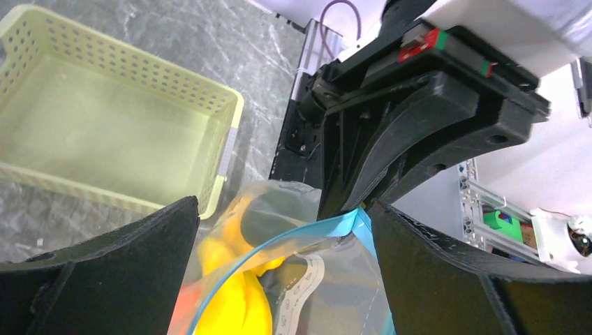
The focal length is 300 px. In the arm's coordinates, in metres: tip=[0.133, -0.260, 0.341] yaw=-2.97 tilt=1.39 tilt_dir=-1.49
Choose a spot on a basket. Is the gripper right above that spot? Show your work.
Basket: at (120, 123)
Spot straight below the gripper: (186, 280)
Offset right in the picture ≈ -0.133 m
Offset up in the picture ≈ 0.212 m
Picture right, in the arm's axes = (cos(yaw), sin(yaw)) = (cos(-2.97), sin(-2.97)) = (-0.985, -0.171)
Picture up, in the arm's axes = (-sin(yaw), cos(yaw)) = (0.171, -0.985)
Move = offset right × picture right + offset up × picture up = -0.133 × (-0.985, -0.171) + 0.212 × (0.171, -0.985) = (0.167, -0.186) m
New position = tip + move = (0.133, -0.260) + (0.167, -0.186) = (0.300, -0.446) m
Length of the move = √(0.167² + (-0.186)²) = 0.250 m
Lined up (within 0.02 m)? 0.250 ≥ 0.02, so no
